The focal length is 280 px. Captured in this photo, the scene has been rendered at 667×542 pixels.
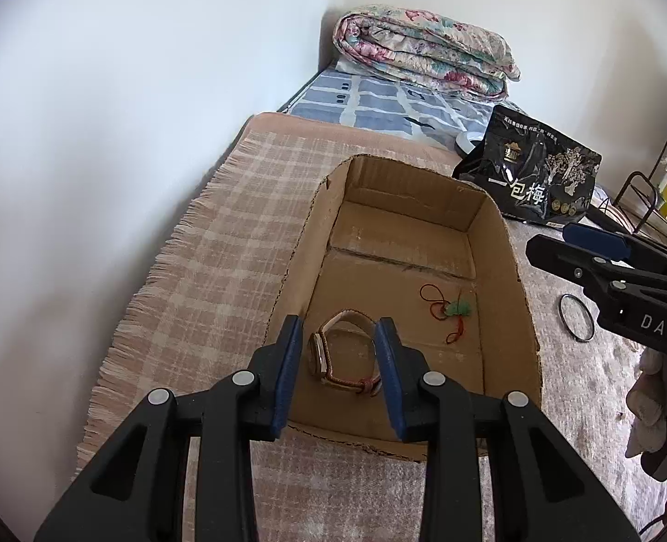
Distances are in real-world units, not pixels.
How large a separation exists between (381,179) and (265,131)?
236 mm

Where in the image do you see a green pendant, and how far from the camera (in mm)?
(459, 308), 242 mm

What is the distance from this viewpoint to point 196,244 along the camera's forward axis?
25.7 cm

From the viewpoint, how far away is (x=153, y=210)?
0.808 feet

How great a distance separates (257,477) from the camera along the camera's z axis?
5.78 inches

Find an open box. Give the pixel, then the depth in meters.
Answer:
[409,279], 0.258 meters

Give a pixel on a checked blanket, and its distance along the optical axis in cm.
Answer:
[224, 256], 25.5 cm

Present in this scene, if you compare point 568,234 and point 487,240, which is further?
point 487,240

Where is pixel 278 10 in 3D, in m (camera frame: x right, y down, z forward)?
(-0.109, -0.493, 0.365)

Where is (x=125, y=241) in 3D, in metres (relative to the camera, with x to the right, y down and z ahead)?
(-0.192, -0.024, 0.211)

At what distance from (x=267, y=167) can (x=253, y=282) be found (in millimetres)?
190

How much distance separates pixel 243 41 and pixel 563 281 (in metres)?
0.567

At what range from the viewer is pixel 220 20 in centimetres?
22.6

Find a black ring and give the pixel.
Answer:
[576,318]

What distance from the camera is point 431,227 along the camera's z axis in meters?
0.309

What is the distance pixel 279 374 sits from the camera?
0.084 meters

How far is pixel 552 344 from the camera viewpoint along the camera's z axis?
8.97 inches

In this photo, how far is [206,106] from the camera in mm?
287

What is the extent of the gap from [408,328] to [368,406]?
7.5 cm

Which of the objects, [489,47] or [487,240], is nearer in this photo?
[487,240]

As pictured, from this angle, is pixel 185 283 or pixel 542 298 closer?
pixel 185 283

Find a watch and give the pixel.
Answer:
(335, 357)
